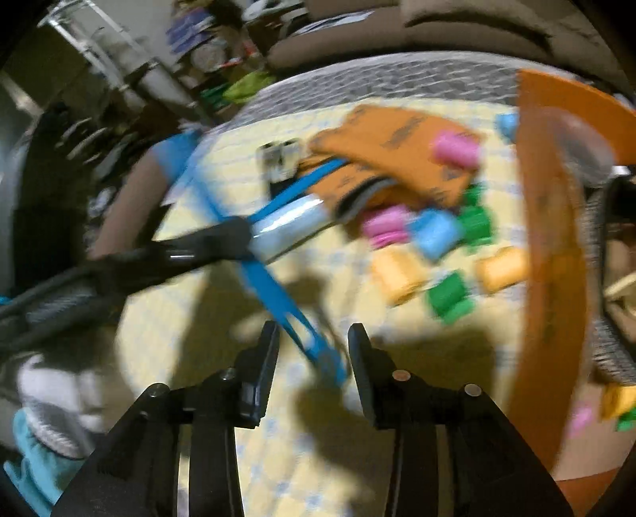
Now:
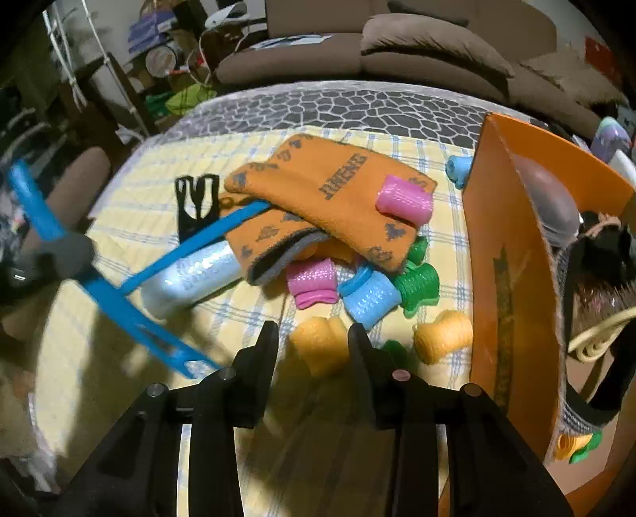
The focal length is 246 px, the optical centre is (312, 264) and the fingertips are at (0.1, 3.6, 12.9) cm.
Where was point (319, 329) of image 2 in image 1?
[391, 264]
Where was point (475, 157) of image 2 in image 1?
[520, 113]
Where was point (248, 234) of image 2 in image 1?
[329, 185]
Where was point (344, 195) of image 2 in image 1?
[406, 149]
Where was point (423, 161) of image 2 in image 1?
[475, 120]
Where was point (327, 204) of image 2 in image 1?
[392, 156]
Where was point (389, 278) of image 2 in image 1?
[450, 217]
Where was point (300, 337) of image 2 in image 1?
[375, 269]
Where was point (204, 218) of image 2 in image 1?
[288, 180]
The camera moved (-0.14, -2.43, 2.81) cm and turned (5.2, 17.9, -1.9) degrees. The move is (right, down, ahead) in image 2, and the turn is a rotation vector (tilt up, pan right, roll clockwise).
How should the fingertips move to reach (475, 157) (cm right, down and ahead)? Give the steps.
In image 1: (520, 113)
Lens distortion: too large to triangulate
Depth ≈ 15.5 cm
Right of the camera ≈ 13.5 cm
Down from the camera ≈ -8.8 cm
From the fingertips = (right, down, depth) - fingertips = (13.5, -8.8, 15.5) - (0.1, 3.6, 12.9) = (13.4, -12.4, 2.6) cm
Between the fingers? no
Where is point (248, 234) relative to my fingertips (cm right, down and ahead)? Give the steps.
In image 1: (329, 185)
Lens distortion: too large to triangulate
Depth ≈ 14.5 cm
Right of the camera = (x - centre x) × depth / focal length = (248 - 312) × 14.5 / 246 = -3.8 cm
Down from the camera = (y - centre y) × depth / focal length = (234 - 264) × 14.5 / 246 = -1.8 cm
From the fingertips = (right, down, depth) - fingertips = (-3.8, -1.8, 14.5) - (0.1, 3.6, 12.9) = (-3.9, -5.4, 1.6) cm
Between the fingers? no
